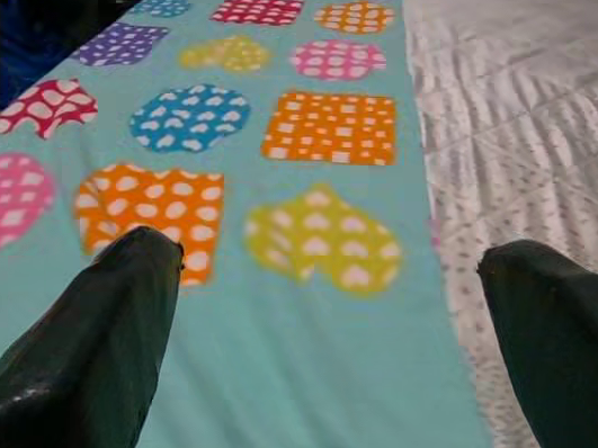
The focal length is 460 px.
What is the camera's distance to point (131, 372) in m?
0.072

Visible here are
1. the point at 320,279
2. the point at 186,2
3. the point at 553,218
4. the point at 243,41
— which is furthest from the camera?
the point at 186,2

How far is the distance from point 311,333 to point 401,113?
31.1 centimetres

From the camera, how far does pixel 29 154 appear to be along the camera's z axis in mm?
448

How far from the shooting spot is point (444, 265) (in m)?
0.356

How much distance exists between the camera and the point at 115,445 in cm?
6.8

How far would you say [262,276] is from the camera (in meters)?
0.338

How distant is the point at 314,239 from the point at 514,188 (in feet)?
0.667

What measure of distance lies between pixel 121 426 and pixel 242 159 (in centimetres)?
39.0

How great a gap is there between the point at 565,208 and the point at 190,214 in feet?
1.090

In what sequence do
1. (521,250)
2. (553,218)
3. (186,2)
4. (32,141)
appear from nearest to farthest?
(521,250) → (553,218) → (32,141) → (186,2)

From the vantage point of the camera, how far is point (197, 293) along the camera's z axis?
326mm

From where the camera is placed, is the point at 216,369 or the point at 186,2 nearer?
the point at 216,369

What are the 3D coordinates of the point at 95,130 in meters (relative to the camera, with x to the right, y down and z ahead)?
(-0.217, -0.100, 0.484)

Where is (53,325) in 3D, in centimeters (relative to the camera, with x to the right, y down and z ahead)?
(-3.4, 1.4, 6.2)

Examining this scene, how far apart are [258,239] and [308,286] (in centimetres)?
6.2

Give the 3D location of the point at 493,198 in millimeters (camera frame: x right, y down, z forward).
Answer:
(179, -23, 415)

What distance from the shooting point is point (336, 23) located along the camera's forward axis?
70.6 cm

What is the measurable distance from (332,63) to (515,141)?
0.830 feet

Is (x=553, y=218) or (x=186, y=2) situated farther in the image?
(x=186, y=2)

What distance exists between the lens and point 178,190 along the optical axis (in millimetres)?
413

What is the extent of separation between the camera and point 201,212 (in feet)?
1.284

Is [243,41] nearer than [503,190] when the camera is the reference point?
No
